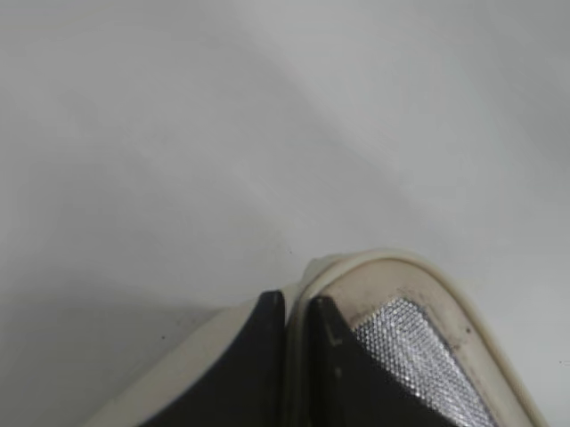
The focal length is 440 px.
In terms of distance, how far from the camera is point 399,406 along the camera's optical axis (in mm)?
67

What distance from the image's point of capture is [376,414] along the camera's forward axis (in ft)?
0.212

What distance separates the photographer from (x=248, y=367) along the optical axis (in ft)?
0.258

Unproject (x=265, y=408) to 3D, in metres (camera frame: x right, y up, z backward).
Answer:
(-0.003, -0.032, -0.067)

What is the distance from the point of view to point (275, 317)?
0.322 feet

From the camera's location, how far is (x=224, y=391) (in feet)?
0.233

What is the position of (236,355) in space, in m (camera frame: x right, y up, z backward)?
(-0.010, -0.029, -0.083)

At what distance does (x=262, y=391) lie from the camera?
0.234ft

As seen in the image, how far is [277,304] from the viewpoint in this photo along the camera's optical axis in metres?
0.105

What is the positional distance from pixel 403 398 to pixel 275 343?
2.8 cm

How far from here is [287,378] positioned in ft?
0.333

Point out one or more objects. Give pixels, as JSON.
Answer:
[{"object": "mesh window", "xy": [414, 357]}]

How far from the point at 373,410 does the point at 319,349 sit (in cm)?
2.3

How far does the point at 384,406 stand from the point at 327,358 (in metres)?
0.017
